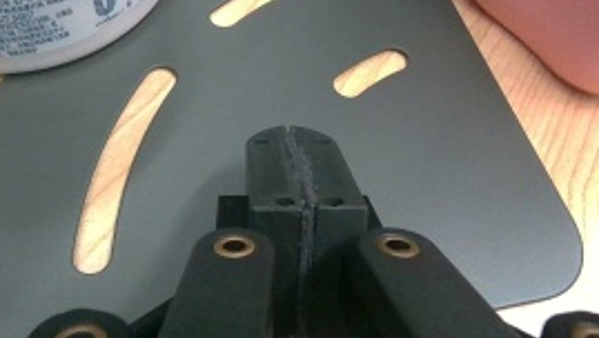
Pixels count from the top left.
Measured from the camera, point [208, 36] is 132mm away.
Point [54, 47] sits 110mm from the camera.
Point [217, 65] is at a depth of 128mm.
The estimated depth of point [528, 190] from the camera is 127mm.
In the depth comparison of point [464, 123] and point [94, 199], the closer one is point [94, 199].
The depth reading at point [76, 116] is 113mm.
